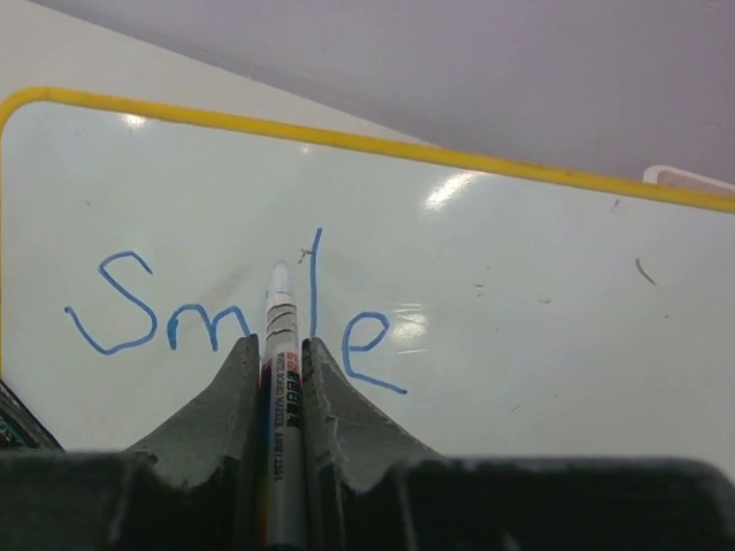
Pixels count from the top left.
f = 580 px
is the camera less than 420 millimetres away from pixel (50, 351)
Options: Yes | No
Yes
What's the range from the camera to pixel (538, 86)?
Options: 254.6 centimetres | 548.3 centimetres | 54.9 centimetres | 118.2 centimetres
54.9 centimetres
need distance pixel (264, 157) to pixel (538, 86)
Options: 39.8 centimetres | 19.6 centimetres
39.8 centimetres
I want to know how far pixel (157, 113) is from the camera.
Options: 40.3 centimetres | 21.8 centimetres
21.8 centimetres
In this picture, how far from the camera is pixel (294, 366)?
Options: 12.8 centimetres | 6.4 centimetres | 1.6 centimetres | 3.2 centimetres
12.8 centimetres
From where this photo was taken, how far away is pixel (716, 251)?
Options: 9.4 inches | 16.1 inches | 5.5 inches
9.4 inches
